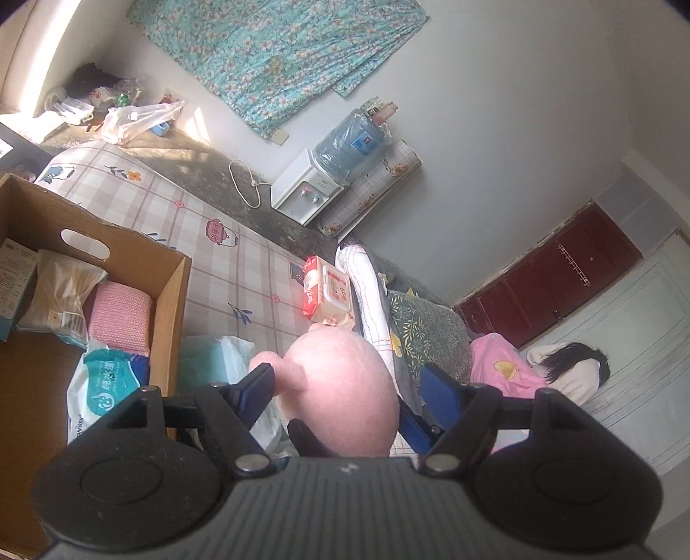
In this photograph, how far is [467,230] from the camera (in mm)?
2558

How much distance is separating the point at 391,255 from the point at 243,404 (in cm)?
255.3

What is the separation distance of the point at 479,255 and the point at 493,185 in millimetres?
761

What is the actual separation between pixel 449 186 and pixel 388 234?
0.597 meters

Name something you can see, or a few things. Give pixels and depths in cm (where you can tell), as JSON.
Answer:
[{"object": "plaid bed sheet", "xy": [194, 224], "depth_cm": 57.8}, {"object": "plush toy", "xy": [345, 387]}, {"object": "open cardboard box", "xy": [173, 297], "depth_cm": 33.1}, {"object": "water dispenser", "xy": [311, 189]}, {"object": "red-and-white wipes pack", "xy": [328, 293], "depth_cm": 67.9}, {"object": "folded white cloth", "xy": [371, 293], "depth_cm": 75.4}]

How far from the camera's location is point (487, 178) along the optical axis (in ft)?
7.172

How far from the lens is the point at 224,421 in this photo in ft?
0.246

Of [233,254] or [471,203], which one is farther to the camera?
[471,203]

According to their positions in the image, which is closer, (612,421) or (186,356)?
(186,356)

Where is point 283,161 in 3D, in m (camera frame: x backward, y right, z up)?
(-1.881, -0.418, 0.841)

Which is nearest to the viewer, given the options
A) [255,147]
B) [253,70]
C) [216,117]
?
[253,70]

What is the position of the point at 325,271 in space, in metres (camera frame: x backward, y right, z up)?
(-0.727, -0.054, 0.053)

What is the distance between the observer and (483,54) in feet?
4.810

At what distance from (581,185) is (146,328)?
133.13 inches

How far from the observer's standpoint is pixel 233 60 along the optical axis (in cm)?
131.3

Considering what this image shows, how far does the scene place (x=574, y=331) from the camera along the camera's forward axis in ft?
7.476

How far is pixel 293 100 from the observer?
1.574m

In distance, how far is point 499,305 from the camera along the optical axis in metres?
2.930
